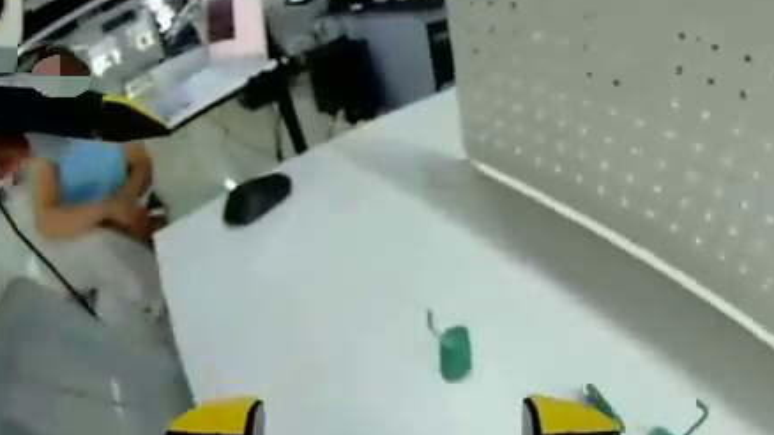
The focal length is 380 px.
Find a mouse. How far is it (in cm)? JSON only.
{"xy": [250, 200], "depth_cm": 44.5}
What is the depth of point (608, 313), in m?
0.26
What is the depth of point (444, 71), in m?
2.30
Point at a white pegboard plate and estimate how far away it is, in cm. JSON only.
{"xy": [658, 91], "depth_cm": 21.3}
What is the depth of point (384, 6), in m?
2.35
